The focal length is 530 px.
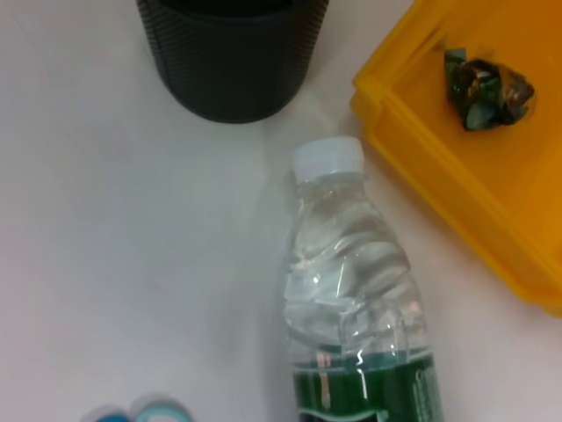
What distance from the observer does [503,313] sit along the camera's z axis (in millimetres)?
269

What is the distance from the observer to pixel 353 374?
190 mm

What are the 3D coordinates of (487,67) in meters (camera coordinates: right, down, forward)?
(0.097, -0.070, 0.259)

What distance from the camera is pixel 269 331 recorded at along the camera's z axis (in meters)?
0.26

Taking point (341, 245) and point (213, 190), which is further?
point (213, 190)

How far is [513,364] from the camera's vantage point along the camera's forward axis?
265mm

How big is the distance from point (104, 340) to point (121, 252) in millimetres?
41

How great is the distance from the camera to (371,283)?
0.20 meters

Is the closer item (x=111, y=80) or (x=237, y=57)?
(x=237, y=57)

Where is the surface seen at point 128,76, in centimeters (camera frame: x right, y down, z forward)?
(-8.0, -6.9, 27.2)

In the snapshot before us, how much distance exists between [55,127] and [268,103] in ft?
0.35

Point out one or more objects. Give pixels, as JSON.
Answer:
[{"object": "bin", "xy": [465, 168]}]

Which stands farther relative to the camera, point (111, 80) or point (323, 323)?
point (111, 80)

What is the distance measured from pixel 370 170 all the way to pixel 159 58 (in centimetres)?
11.7

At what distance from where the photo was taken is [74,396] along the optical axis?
24.2 centimetres

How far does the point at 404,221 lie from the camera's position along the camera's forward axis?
0.27m

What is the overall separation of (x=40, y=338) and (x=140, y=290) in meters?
0.05

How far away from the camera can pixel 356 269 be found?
208mm
